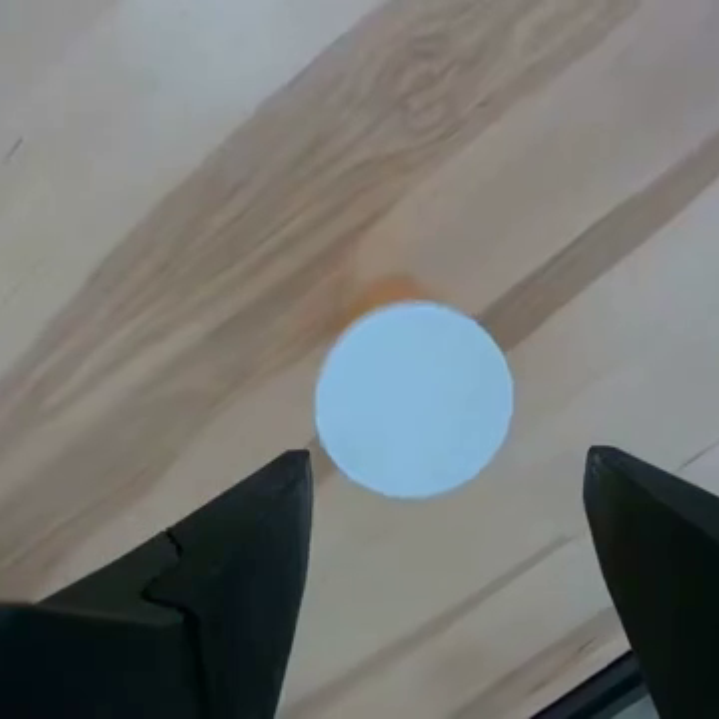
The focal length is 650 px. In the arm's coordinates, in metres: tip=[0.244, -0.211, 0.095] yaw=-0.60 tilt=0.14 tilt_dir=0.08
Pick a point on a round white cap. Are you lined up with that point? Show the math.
Round white cap: pixel (414, 396)
Spot straight below the gripper: (419, 412)
Error right in the picture ≈ -0.001 m
Error up in the picture ≈ 0.003 m
Picture right, in the arm's axes = (cos(yaw), sin(yaw)) = (cos(-0.60), sin(-0.60)) = (0.825, -0.565)
Picture up, in the arm's axes = (-sin(yaw), cos(yaw)) = (0.565, 0.825)
Move = error right · picture right + error up · picture up = -0.001 · (0.825, -0.565) + 0.003 · (0.565, 0.825) = (0.001, 0.003) m
New position = tip + move = (0.244, -0.211) + (0.001, 0.003) = (0.245, -0.208) m
Length of the move = √(0.001² + 0.003²) = 0.003 m
Lined up (within 0.02 m)? 0.003 < 0.02, so yes
